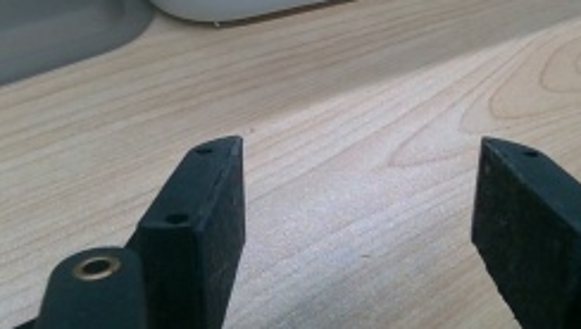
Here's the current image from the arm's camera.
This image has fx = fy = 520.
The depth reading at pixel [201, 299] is seven centimetres.
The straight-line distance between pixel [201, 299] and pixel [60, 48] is thirteen centimetres.
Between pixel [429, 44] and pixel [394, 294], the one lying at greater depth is pixel [429, 44].
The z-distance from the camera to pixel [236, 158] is nine centimetres.
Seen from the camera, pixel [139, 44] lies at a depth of eighteen centimetres.
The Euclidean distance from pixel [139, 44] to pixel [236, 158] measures ten centimetres.
